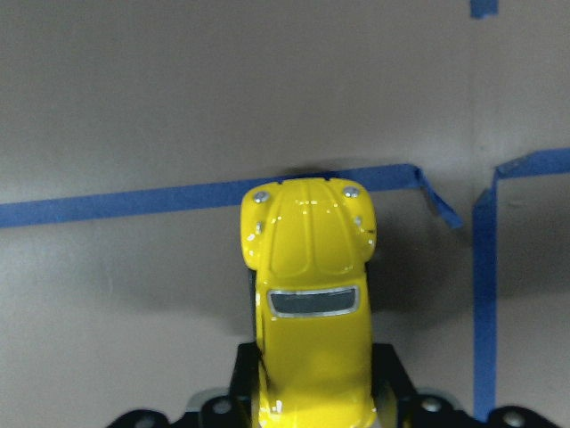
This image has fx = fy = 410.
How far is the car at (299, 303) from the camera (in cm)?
13.4
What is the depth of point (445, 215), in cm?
17.0
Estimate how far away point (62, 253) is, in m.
0.18
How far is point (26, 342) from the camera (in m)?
0.19
